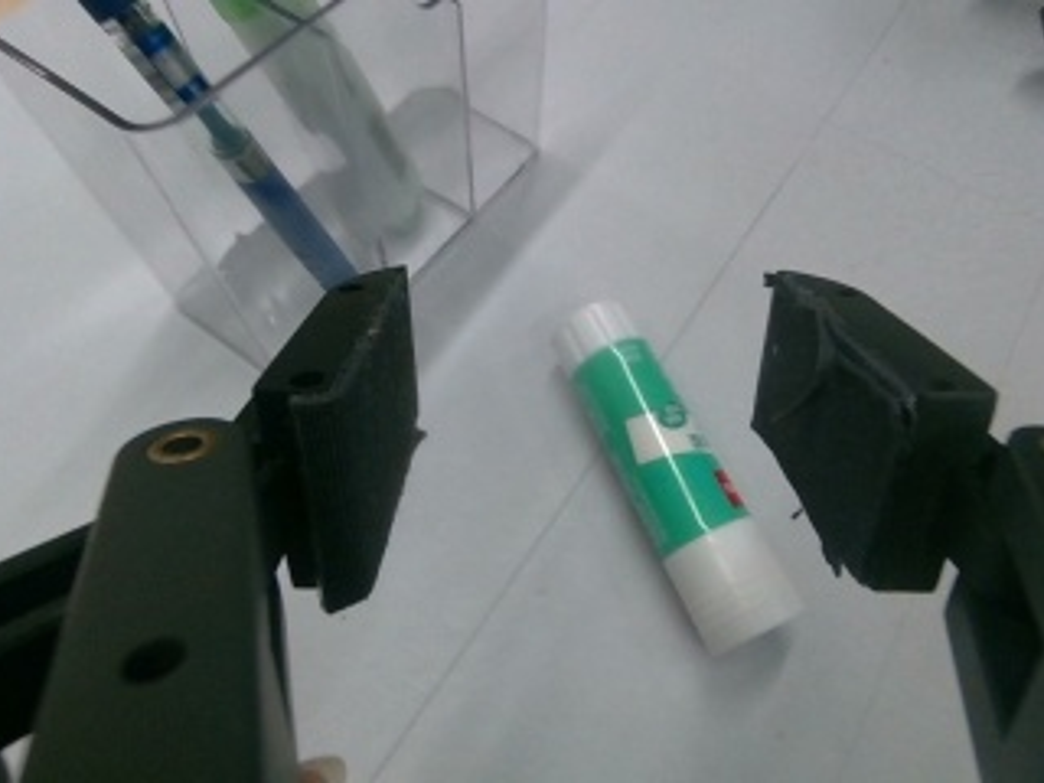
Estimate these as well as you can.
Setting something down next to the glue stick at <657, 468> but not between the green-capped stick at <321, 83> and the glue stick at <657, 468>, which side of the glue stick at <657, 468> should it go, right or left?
Right.
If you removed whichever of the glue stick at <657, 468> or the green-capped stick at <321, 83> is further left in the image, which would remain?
The glue stick.
